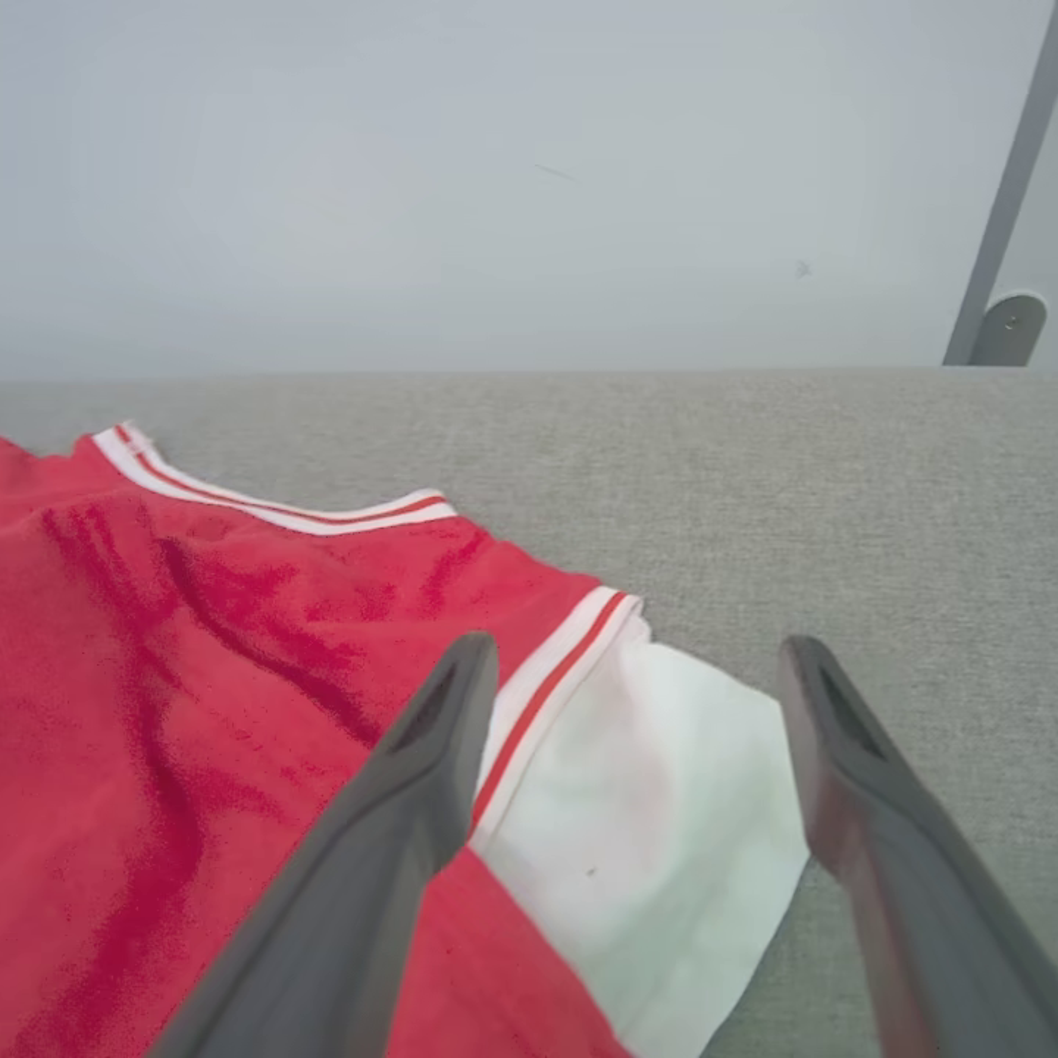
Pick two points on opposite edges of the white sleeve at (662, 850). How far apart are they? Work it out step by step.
Real size ≈ 7.7 cm
Endpoints: (528, 761), (776, 925)
Size in pixels = √((776 − 528)² + (925 − 761)²) = 297 px
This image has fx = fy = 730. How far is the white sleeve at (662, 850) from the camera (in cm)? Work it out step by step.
Depth = focal length × real size / size in pixels = 730 × 7.7 / 297 = 18.9 cm
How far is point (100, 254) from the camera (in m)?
0.461
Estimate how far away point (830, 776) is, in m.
0.085
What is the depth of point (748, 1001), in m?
0.168
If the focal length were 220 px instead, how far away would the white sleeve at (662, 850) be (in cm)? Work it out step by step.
Depth = focal length × real size / size in pixels = 220 × 7.7 / 297 = 5.7 cm
